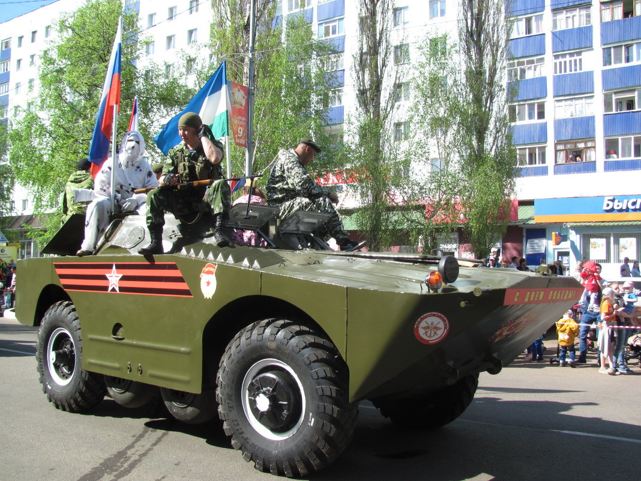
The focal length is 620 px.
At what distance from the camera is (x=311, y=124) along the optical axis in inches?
819

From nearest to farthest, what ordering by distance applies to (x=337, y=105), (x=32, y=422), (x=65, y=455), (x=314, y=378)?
1. (x=314, y=378)
2. (x=65, y=455)
3. (x=32, y=422)
4. (x=337, y=105)

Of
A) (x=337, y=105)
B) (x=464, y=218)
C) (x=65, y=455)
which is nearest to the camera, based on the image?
(x=65, y=455)

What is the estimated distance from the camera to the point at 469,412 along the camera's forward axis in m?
5.98

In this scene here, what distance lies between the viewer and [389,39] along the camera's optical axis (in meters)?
27.1

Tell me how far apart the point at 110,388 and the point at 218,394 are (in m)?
1.70

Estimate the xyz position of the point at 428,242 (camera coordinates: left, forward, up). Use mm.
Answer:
(-3808, 21766, -64)

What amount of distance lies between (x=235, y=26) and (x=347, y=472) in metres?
20.4

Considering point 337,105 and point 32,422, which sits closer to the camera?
point 32,422

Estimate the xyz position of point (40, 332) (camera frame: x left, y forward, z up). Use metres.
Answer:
(2.65, 5.83, -0.87)

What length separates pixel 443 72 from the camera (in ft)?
72.0

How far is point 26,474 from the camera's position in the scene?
3932mm

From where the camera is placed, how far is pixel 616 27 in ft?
90.3

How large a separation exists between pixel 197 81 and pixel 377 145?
285 inches

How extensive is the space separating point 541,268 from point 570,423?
193 centimetres

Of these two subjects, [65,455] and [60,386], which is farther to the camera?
[60,386]

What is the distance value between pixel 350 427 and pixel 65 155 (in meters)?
20.8

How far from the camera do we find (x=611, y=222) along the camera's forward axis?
2578cm

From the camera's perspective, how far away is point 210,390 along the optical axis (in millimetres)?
4371

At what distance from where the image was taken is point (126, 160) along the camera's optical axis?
6.48 m

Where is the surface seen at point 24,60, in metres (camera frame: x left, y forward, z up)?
(22.98, 47.88, 13.95)

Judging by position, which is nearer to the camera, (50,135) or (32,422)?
(32,422)

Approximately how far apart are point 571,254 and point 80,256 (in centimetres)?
2525
